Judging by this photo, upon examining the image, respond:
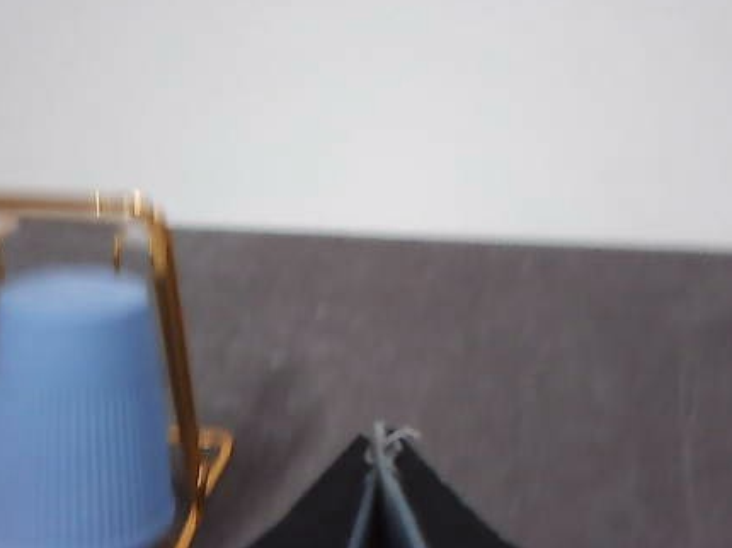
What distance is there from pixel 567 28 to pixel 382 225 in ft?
0.840

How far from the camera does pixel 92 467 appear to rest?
11.91 inches

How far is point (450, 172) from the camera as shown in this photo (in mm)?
762

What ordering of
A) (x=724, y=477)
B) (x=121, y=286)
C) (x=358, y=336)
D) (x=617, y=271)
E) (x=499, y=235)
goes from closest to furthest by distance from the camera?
(x=121, y=286) < (x=724, y=477) < (x=358, y=336) < (x=617, y=271) < (x=499, y=235)

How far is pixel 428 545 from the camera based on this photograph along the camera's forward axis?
0.090m

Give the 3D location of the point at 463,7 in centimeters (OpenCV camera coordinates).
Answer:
(8.8, -24.0, 70.1)

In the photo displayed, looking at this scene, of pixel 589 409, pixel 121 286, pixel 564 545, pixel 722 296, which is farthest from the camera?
pixel 722 296

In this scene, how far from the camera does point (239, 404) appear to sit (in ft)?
1.636

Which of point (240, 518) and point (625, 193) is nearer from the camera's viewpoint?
point (240, 518)

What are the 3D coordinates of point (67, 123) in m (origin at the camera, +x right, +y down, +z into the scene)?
(-0.297, -0.150, 0.782)

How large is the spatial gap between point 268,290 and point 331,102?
0.205 m

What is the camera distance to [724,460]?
0.444 m

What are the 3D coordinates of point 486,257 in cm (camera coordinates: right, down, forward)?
(11.6, -1.6, 73.5)

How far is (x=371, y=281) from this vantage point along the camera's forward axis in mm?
681

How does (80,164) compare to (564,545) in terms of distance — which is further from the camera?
(80,164)

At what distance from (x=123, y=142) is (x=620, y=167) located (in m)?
0.491

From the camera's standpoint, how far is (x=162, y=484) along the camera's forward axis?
1.090 ft

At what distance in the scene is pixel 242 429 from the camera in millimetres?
472

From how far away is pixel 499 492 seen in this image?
41.6cm

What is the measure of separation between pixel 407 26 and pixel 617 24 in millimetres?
187

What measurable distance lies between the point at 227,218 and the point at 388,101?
8.25 inches

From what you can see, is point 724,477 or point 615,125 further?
point 615,125

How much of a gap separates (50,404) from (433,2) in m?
0.533
